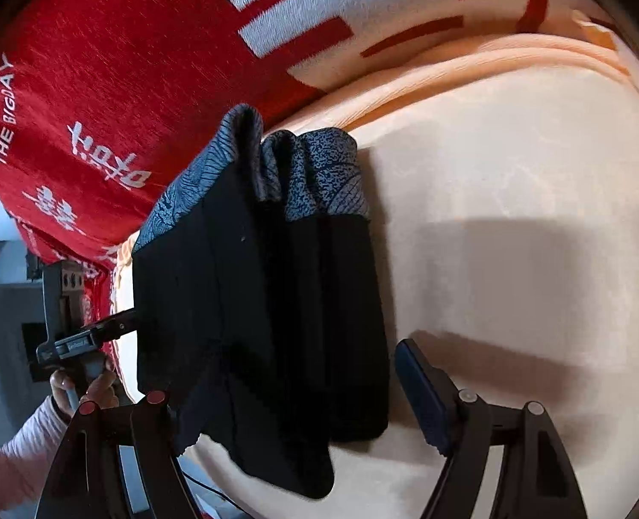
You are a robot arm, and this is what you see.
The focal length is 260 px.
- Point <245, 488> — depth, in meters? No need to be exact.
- I'd say 0.19 m.
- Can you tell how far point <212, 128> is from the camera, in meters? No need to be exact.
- Estimated at 0.19 m.
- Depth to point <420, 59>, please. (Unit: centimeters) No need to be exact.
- Estimated at 13 cm.
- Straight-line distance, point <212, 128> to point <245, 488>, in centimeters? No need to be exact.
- My estimate is 35 cm.
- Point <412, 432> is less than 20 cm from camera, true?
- yes
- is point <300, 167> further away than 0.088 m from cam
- yes
